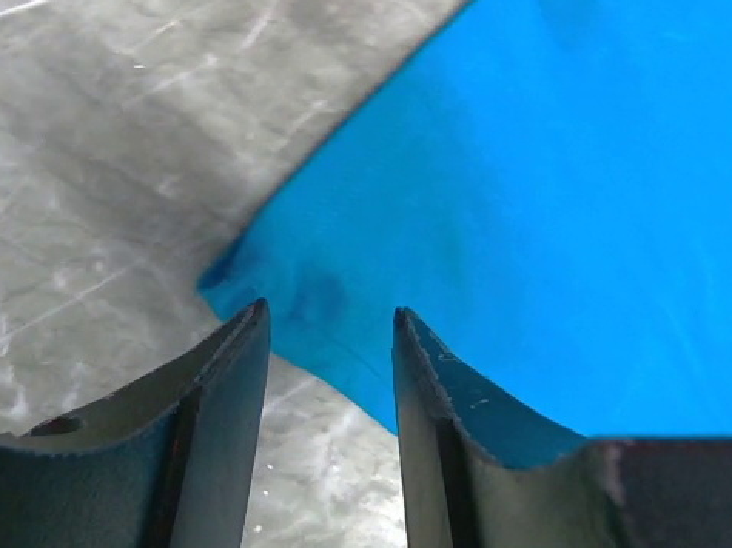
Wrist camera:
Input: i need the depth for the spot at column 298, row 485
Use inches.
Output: 8.4
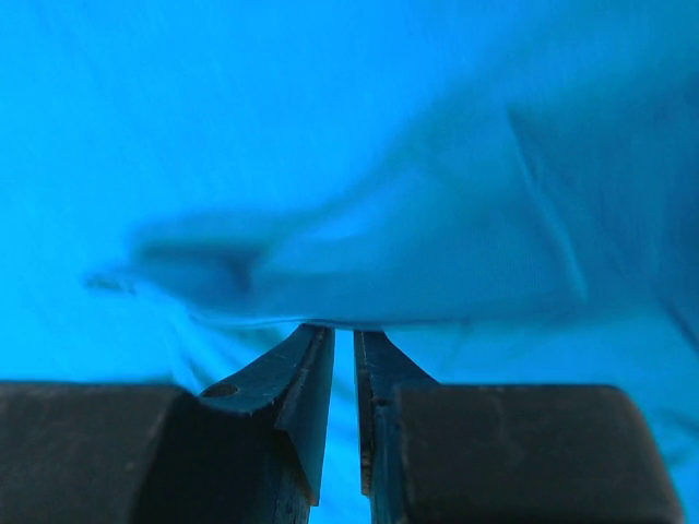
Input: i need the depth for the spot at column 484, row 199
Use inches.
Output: 5.2
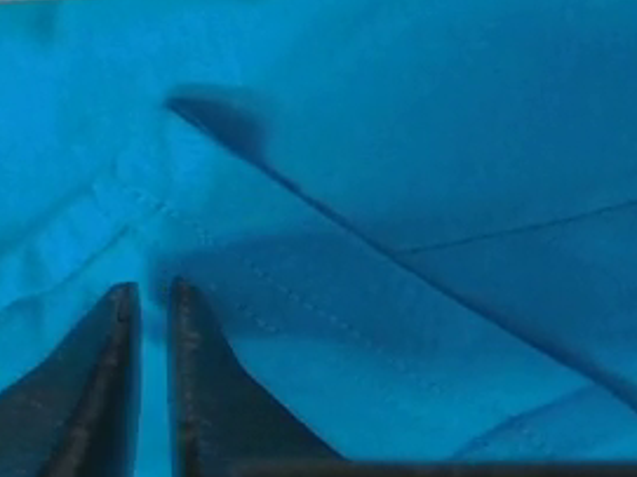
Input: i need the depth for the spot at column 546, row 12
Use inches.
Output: 5.4
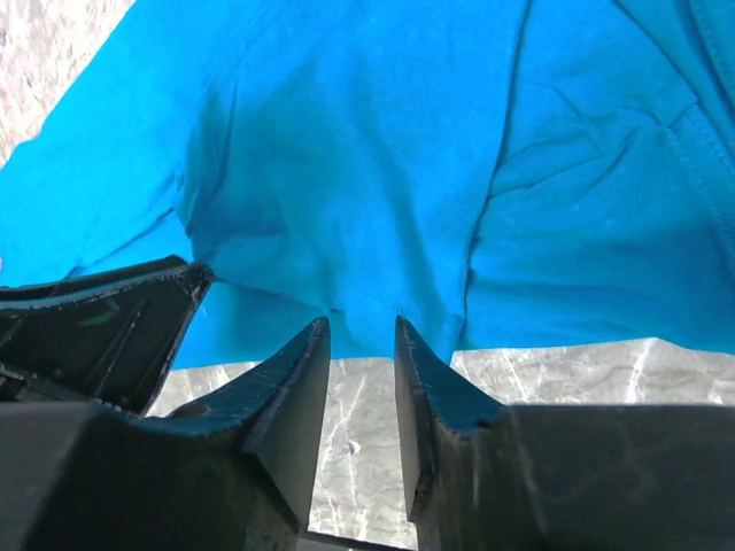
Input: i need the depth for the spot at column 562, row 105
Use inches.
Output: 5.8
